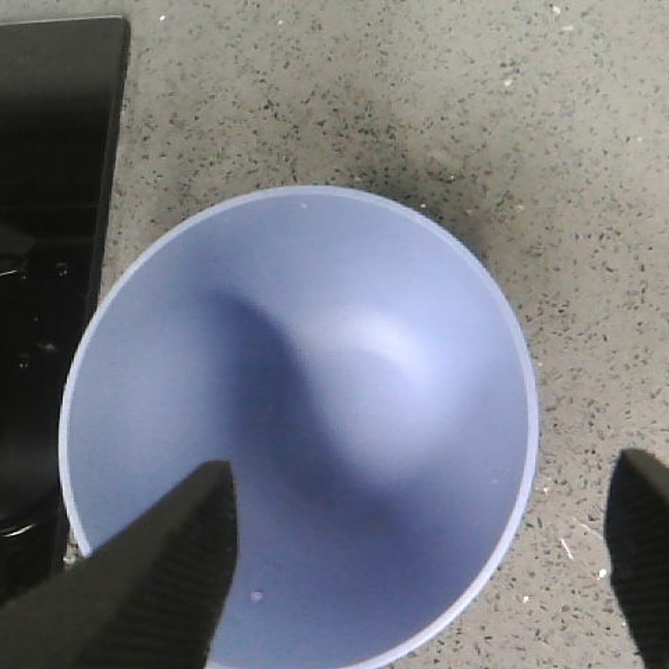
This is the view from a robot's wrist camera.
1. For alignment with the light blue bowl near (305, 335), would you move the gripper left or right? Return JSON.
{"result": "left"}
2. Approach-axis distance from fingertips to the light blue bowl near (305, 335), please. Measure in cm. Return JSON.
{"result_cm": 16.1}
